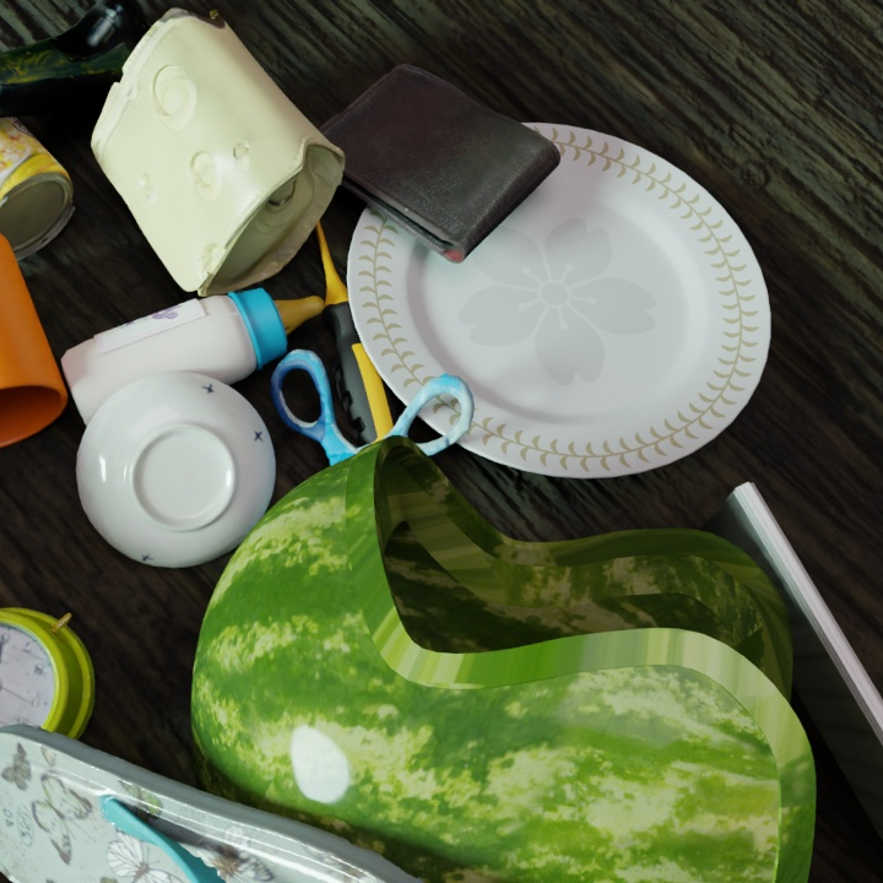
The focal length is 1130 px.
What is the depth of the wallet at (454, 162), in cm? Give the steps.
Edges: (352, 103), (514, 210)
Actual size ≈ 11.3 cm
Size in pixels = √((514 - 352)² + (210 - 103)²) = 194 px
Depth = focal length · actual size / size in pixels = 1130 · 11.3 / 194 = 65.8 cm
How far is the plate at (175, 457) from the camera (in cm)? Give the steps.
Edges: (75, 468), (275, 468)
Actual size ≈ 10.3 cm
Size in pixels = 275 - 75 = 200 px
Depth = focal length · actual size / size in pixels = 1130 · 10.3 / 200 = 58.2 cm
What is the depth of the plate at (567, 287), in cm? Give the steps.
Edges: (349, 295), (769, 295)
Actual size ≈ 24.1 cm
Size in pixels = 769 - 349 = 420 px
Depth = focal length · actual size / size in pixels = 1130 · 24.1 / 420 = 64.8 cm
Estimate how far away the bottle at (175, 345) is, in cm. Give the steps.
Edges: (64, 378), (323, 308)
Actual size ≈ 14.6 cm
Size in pixels = √((323 - 64)² + (378 - 308)²) = 268 px
Depth = focal length · actual size / size in pixels = 1130 · 14.6 / 268 = 61.6 cm
